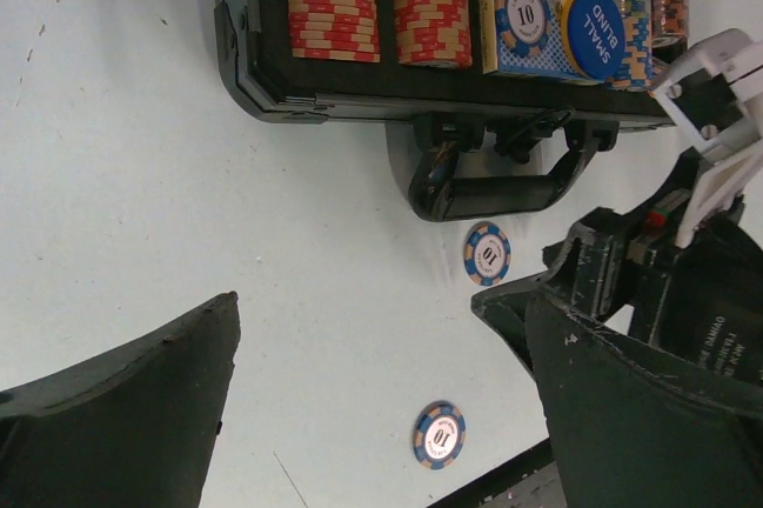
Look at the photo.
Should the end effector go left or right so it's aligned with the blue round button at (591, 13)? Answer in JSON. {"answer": "right"}
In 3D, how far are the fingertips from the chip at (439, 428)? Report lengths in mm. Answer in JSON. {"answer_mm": 194}
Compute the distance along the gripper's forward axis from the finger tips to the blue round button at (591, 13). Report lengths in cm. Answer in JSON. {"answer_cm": 19.4}
